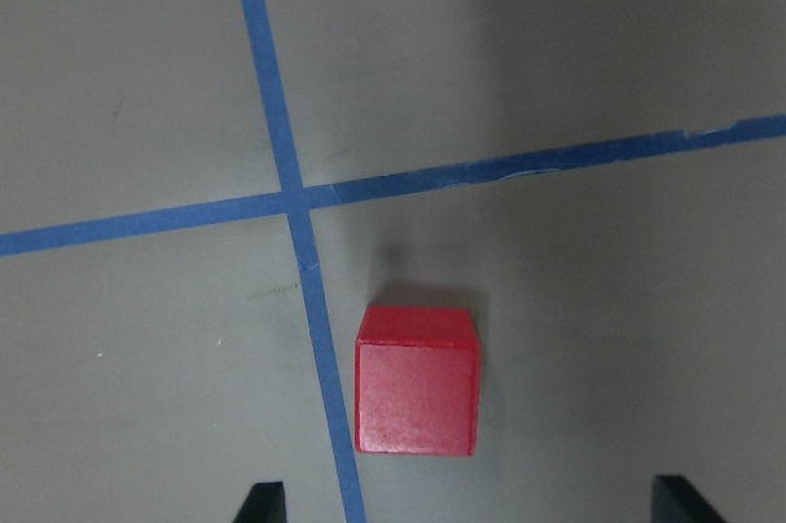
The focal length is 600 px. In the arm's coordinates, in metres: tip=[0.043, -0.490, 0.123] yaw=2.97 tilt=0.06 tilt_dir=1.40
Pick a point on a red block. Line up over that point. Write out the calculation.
Red block: pixel (418, 352)
Going straight down, the gripper lands at: (450, 387)
Gap right in the image ≈ -0.013 m
Gap up in the image ≈ 0.014 m
Image right, in the arm's axes = (cos(yaw), sin(yaw)) = (cos(2.97), sin(2.97)) = (-0.985, 0.171)
Image up, in the arm's axes = (-sin(yaw), cos(yaw)) = (-0.171, -0.985)
Move = gap right * image right + gap up * image up = -0.013 * (-0.985, 0.171) + 0.014 * (-0.171, -0.985) = (0.010, -0.016) m
New position = tip + move = (0.043, -0.490) + (0.010, -0.016) = (0.053, -0.506) m
Distance to move = sqrt(0.010^2 + (-0.016)^2) = 0.019 m
Lined up before moving (within 0.02 m)? 0.019 < 0.02, so yes
